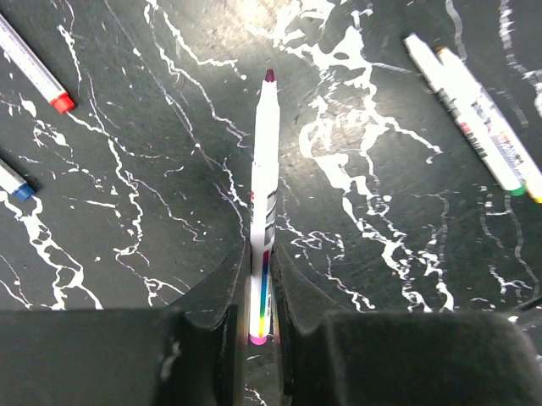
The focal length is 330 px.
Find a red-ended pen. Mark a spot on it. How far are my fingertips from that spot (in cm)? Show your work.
Where the fingertips would meet: pixel (261, 247), depth ≈ 14.9 cm
Red-ended pen: pixel (59, 96), depth ≈ 17.6 cm
Ahead = object depth - fingertip depth = 17.6 - 14.9 = 2.7 cm
Right of the fingertips ≈ -10.8 cm
Down from the fingertips ≈ -7.7 cm
Total distance = sqrt(ahead^2 + right^2 + down^2) = sqrt(2.7^2 + (-10.8)^2 + (-7.7)^2) = 13.5 cm
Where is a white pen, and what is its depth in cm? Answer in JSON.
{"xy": [264, 182], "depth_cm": 12.1}
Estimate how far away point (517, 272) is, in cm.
25.1
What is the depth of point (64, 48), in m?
0.175
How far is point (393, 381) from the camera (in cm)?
3.0
